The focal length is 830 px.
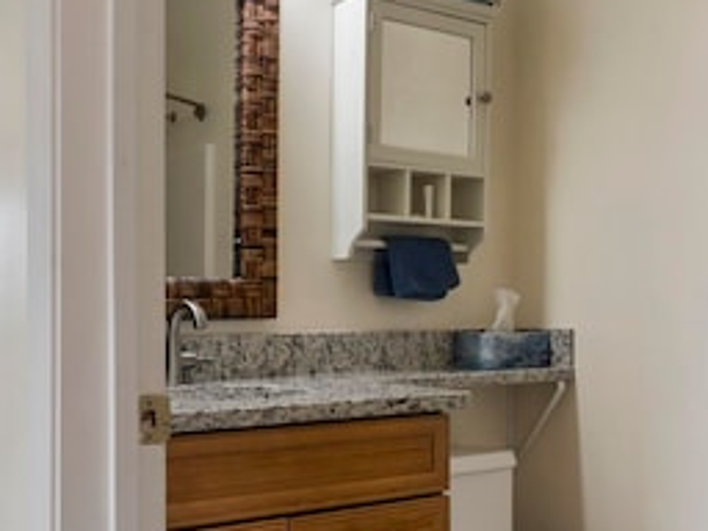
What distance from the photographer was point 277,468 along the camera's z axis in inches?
55.5

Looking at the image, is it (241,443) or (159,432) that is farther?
(241,443)

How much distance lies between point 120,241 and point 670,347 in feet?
5.44

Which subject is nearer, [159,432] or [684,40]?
[159,432]

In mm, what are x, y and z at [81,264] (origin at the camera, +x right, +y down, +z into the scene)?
(-294, -2, 855)

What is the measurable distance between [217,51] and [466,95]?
72 centimetres

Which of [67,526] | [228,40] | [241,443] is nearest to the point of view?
[67,526]

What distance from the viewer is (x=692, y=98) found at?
2.17 metres

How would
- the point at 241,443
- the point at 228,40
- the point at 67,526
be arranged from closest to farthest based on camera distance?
the point at 67,526 < the point at 241,443 < the point at 228,40

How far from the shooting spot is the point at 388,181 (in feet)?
7.34

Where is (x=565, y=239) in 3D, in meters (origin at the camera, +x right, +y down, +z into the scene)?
(0.55, -0.06, 2.42)

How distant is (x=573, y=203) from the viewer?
2.41 meters

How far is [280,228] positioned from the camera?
2082 millimetres

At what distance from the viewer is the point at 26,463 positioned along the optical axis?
93 centimetres

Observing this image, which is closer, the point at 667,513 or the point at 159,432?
the point at 159,432

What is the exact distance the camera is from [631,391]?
2243 mm

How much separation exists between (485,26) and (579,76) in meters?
0.28

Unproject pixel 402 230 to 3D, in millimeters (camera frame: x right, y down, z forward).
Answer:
(111, -86, 2277)

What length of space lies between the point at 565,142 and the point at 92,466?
188cm

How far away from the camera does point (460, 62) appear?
2350 mm

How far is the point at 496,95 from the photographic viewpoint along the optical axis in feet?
8.34

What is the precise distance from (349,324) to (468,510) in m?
0.55

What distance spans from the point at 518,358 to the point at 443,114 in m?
0.68
